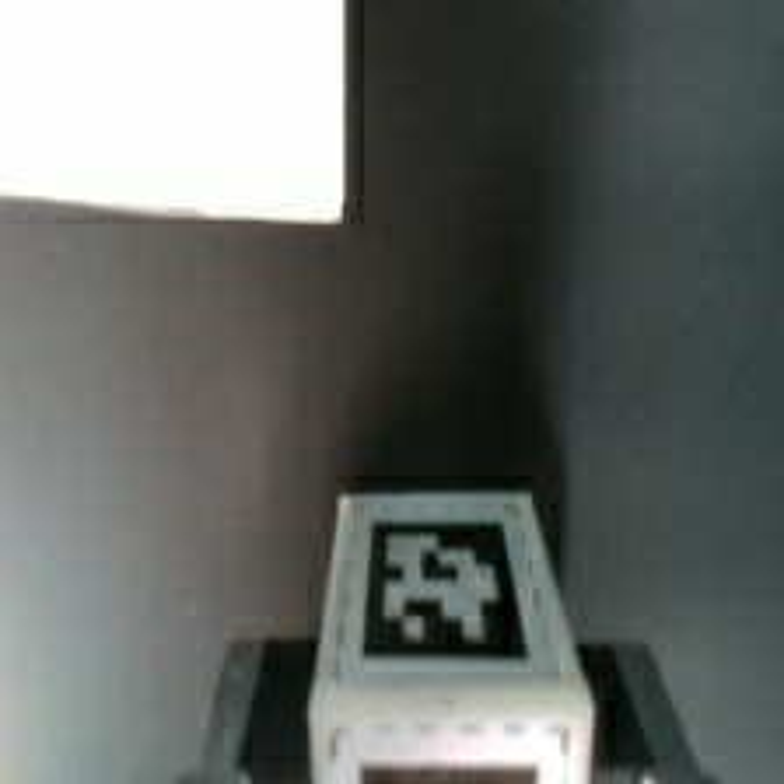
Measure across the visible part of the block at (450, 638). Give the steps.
Real size ≈ 2.8 cm
Edges: (320, 638), (572, 638)
Size in pixels = 572 - 320 = 252 px
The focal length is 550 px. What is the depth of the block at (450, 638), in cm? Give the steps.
Depth = focal length * real size / size in pixels = 550 * 2.8 / 252 = 6.1 cm
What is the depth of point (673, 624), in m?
0.095
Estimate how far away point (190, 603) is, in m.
0.094
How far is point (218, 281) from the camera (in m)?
0.084
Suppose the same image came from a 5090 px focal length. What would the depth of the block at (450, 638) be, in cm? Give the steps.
Depth = focal length * real size / size in pixels = 5090 * 2.8 / 252 = 56.6 cm
